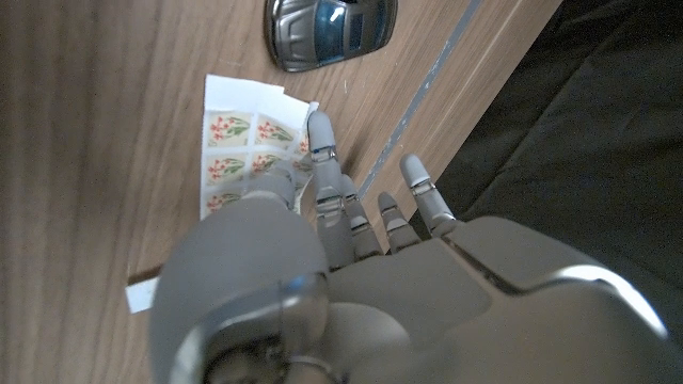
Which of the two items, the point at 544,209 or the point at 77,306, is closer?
the point at 77,306

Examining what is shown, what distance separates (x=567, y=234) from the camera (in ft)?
1.246

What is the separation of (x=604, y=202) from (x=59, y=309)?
576mm

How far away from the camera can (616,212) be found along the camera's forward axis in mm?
349

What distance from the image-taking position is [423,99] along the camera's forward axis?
0.618 ft

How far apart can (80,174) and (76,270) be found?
38 millimetres

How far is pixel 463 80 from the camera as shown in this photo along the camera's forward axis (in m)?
0.215

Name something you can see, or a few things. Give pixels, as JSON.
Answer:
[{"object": "stamp sheet", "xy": [240, 149]}, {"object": "toy car", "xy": [332, 30]}]

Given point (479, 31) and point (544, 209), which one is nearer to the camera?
point (479, 31)

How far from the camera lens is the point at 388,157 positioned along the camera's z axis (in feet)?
0.658

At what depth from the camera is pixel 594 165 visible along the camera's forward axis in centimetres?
36.5

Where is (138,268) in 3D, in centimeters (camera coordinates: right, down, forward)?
(-8.8, 2.8, 10.5)

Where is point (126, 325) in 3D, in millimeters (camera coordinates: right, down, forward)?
(-103, 58, 117)

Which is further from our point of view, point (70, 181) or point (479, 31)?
point (479, 31)

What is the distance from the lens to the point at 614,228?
0.349m

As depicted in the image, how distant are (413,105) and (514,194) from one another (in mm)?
364

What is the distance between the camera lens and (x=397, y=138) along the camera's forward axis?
19.4 cm

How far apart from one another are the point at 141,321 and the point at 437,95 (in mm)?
242
